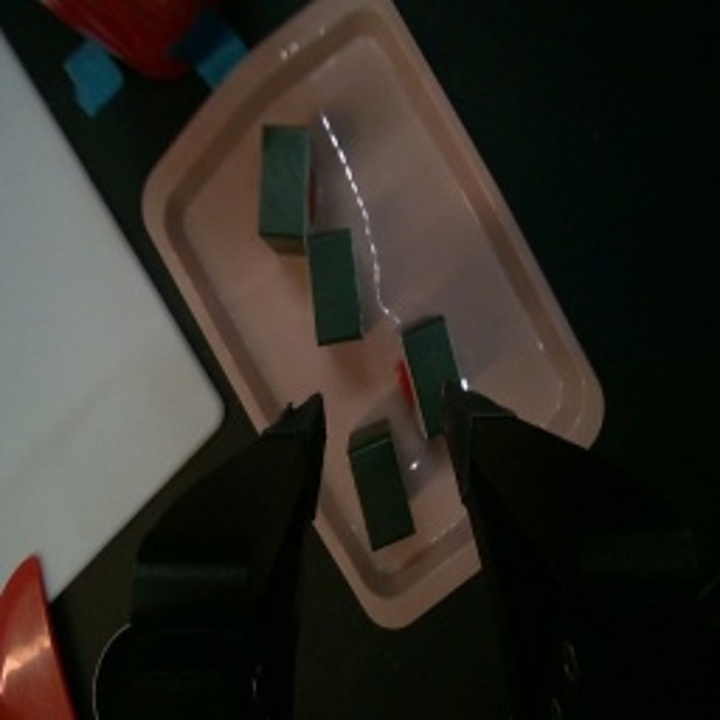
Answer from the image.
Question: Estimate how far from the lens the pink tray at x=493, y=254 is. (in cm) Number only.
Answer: 22.6

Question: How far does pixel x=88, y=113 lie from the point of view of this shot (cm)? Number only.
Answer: 22.1

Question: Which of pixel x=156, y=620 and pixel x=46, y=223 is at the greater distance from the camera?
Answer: pixel x=46, y=223

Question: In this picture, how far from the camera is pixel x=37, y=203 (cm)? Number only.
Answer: 22.1

